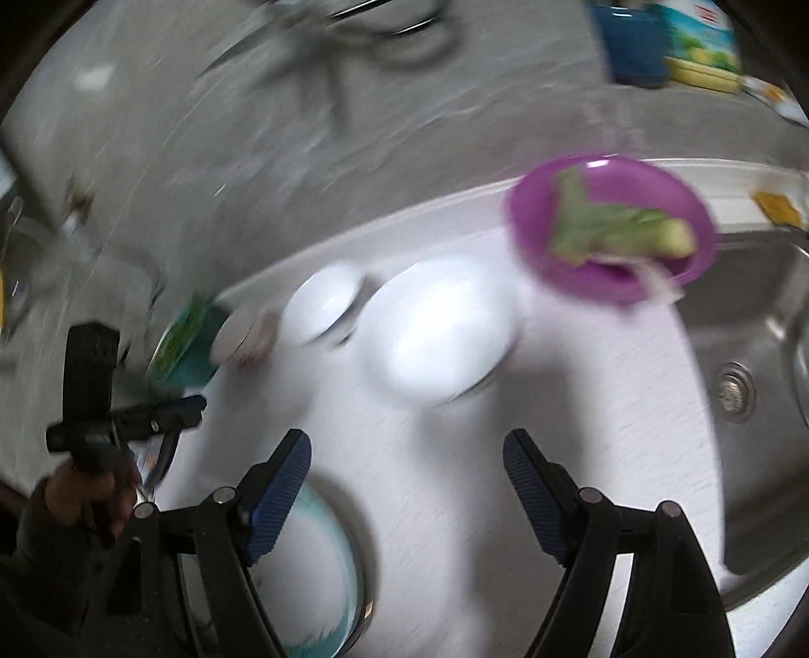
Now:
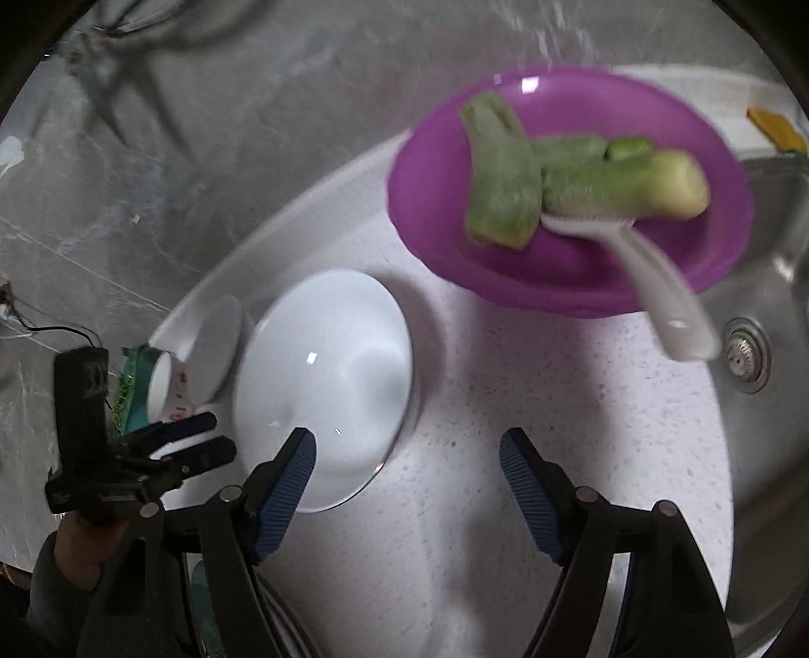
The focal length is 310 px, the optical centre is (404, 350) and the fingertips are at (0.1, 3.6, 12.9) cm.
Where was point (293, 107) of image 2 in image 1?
[436, 139]
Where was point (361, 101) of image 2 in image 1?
[483, 151]
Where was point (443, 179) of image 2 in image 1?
[536, 216]
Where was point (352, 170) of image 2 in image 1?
[464, 196]
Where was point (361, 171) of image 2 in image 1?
[471, 198]
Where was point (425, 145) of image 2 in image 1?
[526, 190]
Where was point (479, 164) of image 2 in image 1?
[558, 211]
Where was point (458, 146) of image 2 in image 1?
[546, 196]
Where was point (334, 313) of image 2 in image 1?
[453, 286]
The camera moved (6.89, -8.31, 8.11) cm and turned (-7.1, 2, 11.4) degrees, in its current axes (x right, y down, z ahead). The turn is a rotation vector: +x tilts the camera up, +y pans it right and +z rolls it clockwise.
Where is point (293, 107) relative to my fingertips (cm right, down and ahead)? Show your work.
In image 1: (436, 139)
Lens distortion: too large to triangulate
Depth ≈ 19.1 cm
Right of the camera ≈ -9.6 cm
Down from the camera ≈ -20.8 cm
Offset = (right, down, depth) - fingertips = (-9.6, -20.8, 19.1) - (0.1, 3.6, 12.9) = (-9.7, -24.4, 6.2) cm
Between the fingers? no
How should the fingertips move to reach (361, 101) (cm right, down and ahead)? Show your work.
In image 1: (483, 151)
Lens distortion: too large to triangulate
Depth ≈ 19.8 cm
Right of the camera ≈ -3.7 cm
Down from the camera ≈ -21.1 cm
Offset = (right, down, depth) - fingertips = (-3.7, -21.1, 19.8) - (0.1, 3.6, 12.9) = (-3.8, -24.7, 6.9) cm
Between the fingers? no
